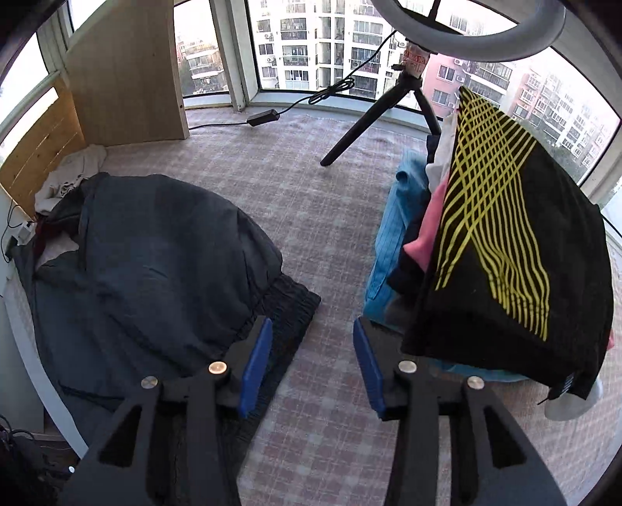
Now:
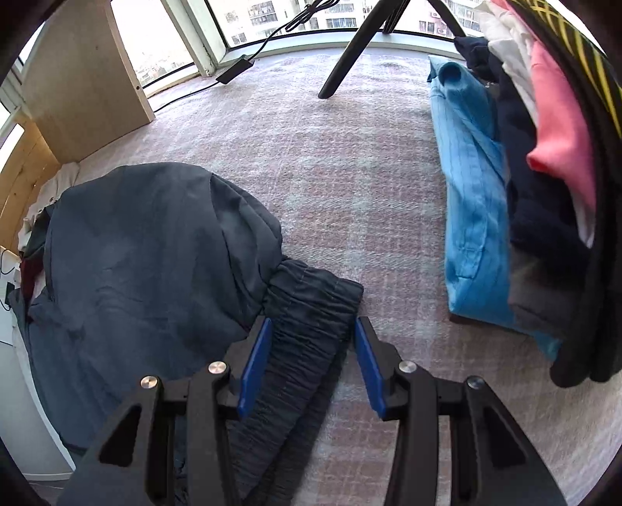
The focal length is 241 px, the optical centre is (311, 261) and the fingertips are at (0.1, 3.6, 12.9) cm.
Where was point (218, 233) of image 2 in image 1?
[239, 251]
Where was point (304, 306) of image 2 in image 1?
[289, 300]
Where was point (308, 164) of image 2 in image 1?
[303, 218]
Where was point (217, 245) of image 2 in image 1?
[241, 258]
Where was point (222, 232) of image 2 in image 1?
[242, 251]
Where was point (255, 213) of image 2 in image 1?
[265, 243]
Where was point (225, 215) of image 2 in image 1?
[245, 238]
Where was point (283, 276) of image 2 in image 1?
[280, 283]
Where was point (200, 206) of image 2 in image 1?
[228, 231]
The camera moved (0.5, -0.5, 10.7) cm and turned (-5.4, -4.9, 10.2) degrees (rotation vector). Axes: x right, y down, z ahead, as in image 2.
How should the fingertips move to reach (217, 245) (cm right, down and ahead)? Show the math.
Same point in image 1: (241, 258)
Lens distortion: small
Corrected for the turn = (241, 258) rotated by (5.4, 4.9, -10.2) degrees = (261, 246)
Parallax in x = 261 - 217 = 44 px
Pixels from centre = 261 - 311 = -50 px
Depth = (focal length * move right - pixels from centre * move ahead) / parallax = (241 * 0.5 - (-50) * 10.7) / 44 = (120.5 - (-535)) / 44 = 655.5 / 44 = 14.9 cm
Right of the camera: about -6.1 cm
Down from the camera: about -1.1 cm
From the fingertips = (right, down, depth) - fingertips = (-6.1, -1.1, 14.9) - (0.1, 3.6, 12.9) = (-6.2, -4.7, 2.0) cm
Would the fingertips close on that exact spot? no
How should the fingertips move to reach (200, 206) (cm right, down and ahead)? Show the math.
Same point in image 1: (228, 231)
Lens distortion: too large to triangulate
Depth by eye: about 15.1 cm
Right of the camera: about -7.7 cm
Down from the camera: about -3.8 cm
From the fingertips = (right, down, depth) - fingertips = (-7.7, -3.8, 15.1) - (0.1, 3.6, 12.9) = (-7.8, -7.4, 2.2) cm
Would the fingertips close on that exact spot? no
